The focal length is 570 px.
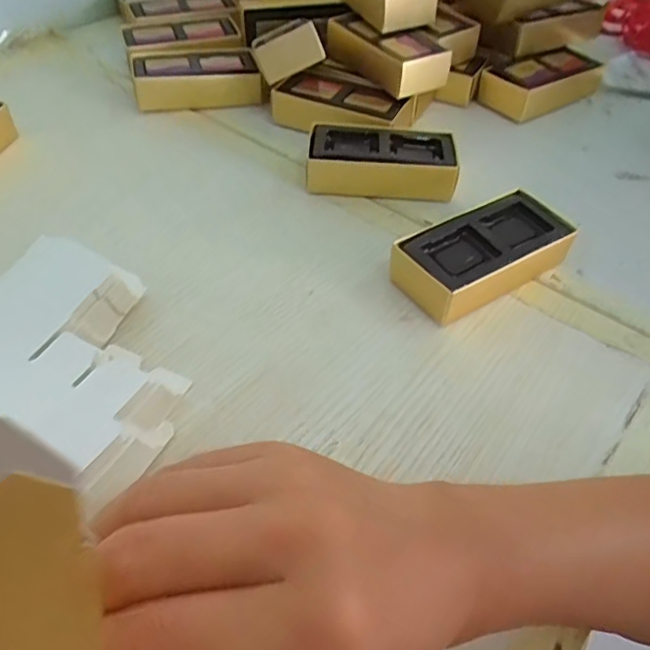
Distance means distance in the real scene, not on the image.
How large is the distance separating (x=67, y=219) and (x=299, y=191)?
0.577ft

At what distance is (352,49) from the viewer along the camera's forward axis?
0.515m

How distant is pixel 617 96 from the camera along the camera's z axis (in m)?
0.570

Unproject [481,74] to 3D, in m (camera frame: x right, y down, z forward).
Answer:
(0.149, -0.239, 0.544)

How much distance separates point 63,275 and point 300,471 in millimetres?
234

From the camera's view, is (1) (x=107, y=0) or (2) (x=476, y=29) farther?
(1) (x=107, y=0)

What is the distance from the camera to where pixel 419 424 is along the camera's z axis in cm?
31.6

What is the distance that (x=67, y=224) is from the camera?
0.421 metres

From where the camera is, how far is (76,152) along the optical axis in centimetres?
48.7

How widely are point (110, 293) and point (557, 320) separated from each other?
27.5cm

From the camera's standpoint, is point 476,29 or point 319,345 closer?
point 319,345

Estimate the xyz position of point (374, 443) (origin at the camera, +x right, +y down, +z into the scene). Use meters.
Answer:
(0.027, 0.064, 0.308)

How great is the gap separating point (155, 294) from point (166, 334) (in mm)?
37

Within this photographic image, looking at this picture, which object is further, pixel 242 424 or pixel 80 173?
pixel 80 173

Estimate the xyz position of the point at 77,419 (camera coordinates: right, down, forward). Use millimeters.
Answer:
(-115, 44, 264)

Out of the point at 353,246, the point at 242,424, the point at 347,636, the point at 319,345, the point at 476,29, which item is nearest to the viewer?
the point at 347,636

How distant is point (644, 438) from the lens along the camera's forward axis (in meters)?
0.312

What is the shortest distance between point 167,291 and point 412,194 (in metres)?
0.198

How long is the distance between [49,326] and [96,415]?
6.5 cm

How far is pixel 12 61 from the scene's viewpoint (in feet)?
1.919

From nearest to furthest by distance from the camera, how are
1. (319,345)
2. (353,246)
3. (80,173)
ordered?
(319,345) → (353,246) → (80,173)

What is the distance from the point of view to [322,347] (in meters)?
0.348

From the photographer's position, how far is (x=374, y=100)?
1.596 ft
